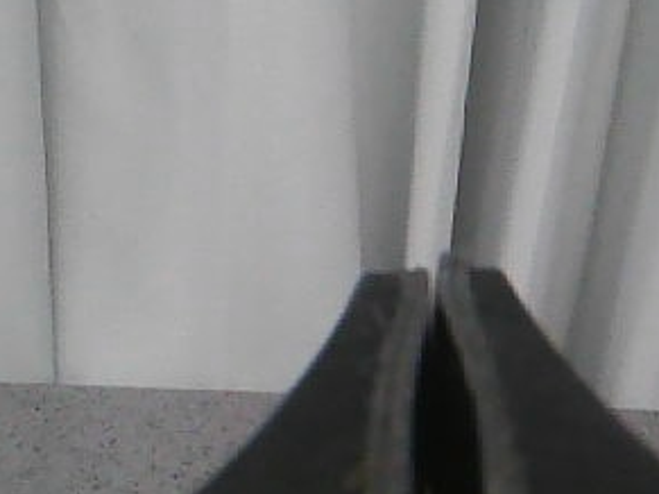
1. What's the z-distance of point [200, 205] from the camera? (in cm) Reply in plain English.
About 67.4 centimeters from the camera.
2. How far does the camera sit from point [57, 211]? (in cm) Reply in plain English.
68.6 centimeters from the camera.
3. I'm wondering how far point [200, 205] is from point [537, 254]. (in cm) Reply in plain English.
About 21.5 centimeters.
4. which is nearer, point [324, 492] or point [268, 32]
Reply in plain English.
It looks like point [324, 492] is nearer.
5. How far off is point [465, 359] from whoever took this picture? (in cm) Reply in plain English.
Estimated at 9.9 centimeters.
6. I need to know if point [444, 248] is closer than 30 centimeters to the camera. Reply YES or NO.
NO
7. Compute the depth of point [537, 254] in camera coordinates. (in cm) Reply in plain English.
70.9 centimeters from the camera.
